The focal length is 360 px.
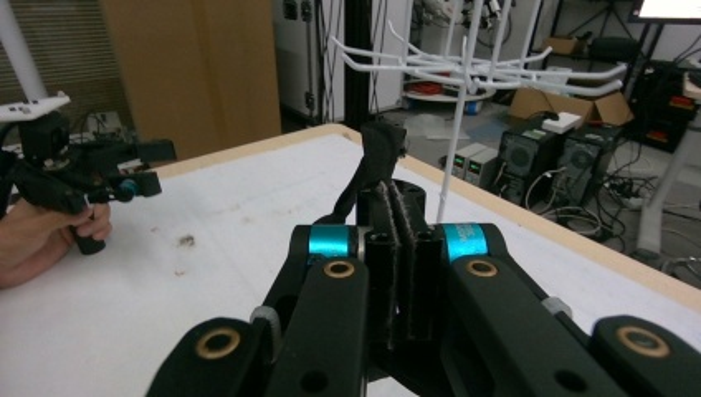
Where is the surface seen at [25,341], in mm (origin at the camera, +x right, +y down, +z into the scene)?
(-273, 121, 301)

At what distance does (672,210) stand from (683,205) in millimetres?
103

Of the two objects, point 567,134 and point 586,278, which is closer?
point 586,278

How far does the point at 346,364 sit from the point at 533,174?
1.752 meters

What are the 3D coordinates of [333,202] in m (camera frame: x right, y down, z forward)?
(-0.023, 0.006, 0.490)

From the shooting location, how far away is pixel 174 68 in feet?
5.559

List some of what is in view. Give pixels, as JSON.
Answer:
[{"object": "strap", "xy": [374, 162]}]

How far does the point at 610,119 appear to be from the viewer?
88.29 inches

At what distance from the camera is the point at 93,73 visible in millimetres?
2054

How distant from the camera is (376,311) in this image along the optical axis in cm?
8.3

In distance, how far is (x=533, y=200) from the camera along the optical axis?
1723 millimetres

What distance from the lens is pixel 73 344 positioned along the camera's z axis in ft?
0.976

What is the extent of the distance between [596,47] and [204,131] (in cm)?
272.1

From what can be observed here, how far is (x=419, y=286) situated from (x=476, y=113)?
3181mm

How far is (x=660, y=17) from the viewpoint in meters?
1.285

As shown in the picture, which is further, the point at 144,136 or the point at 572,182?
the point at 144,136

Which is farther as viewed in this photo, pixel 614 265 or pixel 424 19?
pixel 424 19

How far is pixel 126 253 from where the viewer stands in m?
0.396
